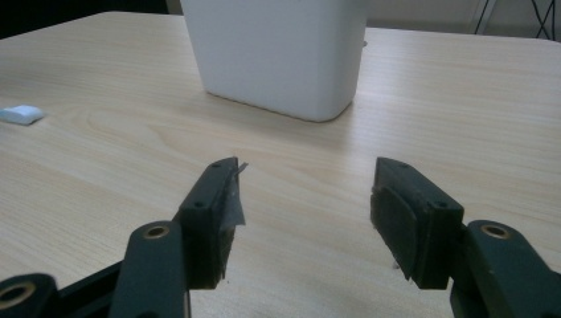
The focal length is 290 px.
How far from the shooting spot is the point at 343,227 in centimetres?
15.6

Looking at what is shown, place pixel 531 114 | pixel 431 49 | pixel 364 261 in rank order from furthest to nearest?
pixel 431 49
pixel 531 114
pixel 364 261

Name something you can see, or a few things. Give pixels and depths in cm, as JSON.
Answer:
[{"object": "white container", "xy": [278, 53], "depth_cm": 21.0}]

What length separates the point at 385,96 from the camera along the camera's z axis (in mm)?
266

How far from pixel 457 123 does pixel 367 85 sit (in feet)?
0.300

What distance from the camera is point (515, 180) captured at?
17.4 centimetres

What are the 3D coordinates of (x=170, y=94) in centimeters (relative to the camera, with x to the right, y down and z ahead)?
(-11.2, -6.5, 29.1)

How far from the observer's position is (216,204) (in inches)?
2.84

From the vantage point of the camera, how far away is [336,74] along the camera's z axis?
0.209 metres

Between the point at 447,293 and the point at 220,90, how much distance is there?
23.1 centimetres

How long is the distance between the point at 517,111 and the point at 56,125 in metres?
0.397

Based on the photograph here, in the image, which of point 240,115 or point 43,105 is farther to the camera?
point 43,105

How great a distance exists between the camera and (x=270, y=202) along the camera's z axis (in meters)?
0.173

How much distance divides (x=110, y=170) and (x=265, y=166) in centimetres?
11.1

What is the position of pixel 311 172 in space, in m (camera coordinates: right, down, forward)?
(0.021, 0.009, 0.190)

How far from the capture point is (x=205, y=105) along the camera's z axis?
0.887ft

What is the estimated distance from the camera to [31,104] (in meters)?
0.291

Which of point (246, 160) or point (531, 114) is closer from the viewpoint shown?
point (246, 160)
